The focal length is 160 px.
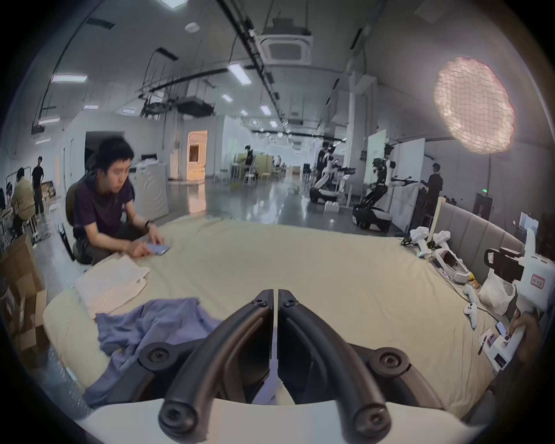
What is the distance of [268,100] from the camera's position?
5686mm

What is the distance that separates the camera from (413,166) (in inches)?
84.16

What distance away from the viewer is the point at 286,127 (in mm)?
6508

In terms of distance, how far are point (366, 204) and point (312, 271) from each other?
2468 millimetres

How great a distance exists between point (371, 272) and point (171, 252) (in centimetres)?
87.3

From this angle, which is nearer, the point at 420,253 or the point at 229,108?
the point at 420,253

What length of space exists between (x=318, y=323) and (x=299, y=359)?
24 millimetres

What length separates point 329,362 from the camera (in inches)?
1.78

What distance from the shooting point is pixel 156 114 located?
4642 mm

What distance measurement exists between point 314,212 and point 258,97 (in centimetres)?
573.5

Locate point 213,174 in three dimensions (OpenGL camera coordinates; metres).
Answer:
(-2.700, 2.025, -6.345)

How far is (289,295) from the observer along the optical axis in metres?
0.09

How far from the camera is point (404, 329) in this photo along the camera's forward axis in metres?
0.32

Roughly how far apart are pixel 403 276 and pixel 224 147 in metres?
6.95

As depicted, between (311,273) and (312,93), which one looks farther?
(312,93)

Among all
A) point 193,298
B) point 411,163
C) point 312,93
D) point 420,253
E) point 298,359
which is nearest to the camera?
point 298,359

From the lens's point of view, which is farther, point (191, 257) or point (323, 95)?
point (323, 95)

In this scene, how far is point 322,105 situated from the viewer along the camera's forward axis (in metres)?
5.95

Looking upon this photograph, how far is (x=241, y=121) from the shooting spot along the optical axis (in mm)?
6505

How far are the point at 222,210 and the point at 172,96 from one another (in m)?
6.06

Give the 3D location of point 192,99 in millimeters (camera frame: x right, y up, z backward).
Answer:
(-3152, 4569, -4381)

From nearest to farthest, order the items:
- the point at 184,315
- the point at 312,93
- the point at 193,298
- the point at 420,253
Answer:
the point at 184,315 → the point at 193,298 → the point at 420,253 → the point at 312,93

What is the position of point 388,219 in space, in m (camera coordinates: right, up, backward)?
(1.875, 0.049, -2.371)
